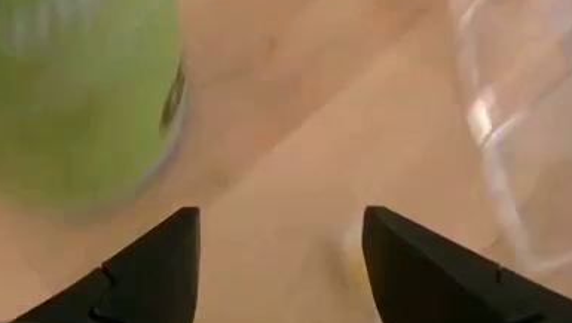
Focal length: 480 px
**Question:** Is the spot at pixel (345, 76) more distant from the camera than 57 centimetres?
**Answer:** no

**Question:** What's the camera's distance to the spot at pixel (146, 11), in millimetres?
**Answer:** 125 millimetres

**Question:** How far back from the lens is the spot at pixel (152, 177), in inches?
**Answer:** 7.8 inches

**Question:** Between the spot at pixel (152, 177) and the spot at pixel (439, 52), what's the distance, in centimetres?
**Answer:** 14.9 centimetres

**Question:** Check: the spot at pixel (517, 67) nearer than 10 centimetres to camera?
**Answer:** no

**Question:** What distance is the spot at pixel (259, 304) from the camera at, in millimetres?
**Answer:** 187 millimetres

